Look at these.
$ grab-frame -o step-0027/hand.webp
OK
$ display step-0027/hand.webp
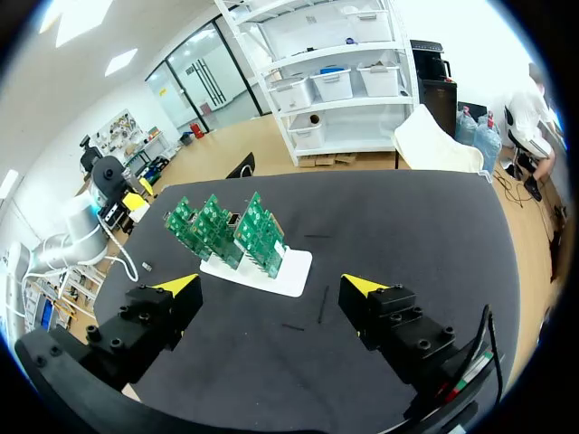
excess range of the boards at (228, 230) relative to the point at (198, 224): 0.05 meters
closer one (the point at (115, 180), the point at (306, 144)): The point at (115, 180)
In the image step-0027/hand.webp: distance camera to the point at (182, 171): 2.94 meters
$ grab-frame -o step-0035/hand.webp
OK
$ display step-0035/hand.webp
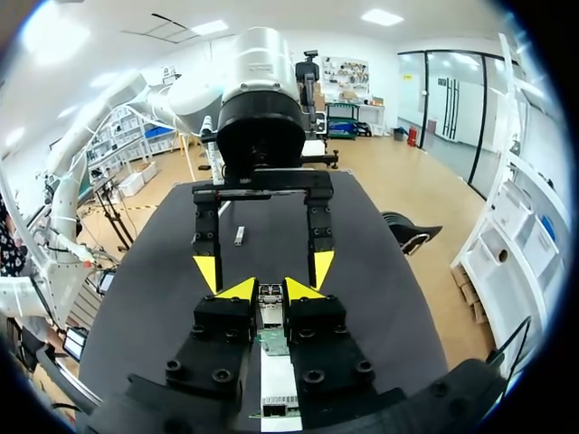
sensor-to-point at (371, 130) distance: 3.47 meters
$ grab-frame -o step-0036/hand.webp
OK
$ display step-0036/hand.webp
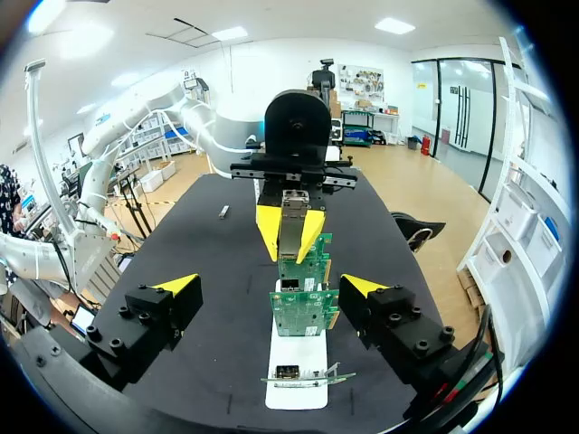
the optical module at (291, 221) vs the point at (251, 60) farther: The point at (251, 60)
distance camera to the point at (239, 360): 0.21 meters
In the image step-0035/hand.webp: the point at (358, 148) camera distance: 2.94 meters
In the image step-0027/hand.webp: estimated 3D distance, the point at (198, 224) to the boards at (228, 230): 0.06 meters
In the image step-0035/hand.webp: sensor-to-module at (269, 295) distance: 0.10 meters
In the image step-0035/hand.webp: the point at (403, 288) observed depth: 0.27 meters
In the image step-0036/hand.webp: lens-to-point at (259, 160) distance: 0.19 meters
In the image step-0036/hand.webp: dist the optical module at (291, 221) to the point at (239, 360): 0.24 meters
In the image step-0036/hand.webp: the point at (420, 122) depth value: 3.18 meters
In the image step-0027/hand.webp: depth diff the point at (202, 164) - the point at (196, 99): -0.64 meters
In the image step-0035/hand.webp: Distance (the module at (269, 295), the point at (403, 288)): 0.31 meters
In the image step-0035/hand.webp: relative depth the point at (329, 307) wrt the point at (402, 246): -0.66 meters
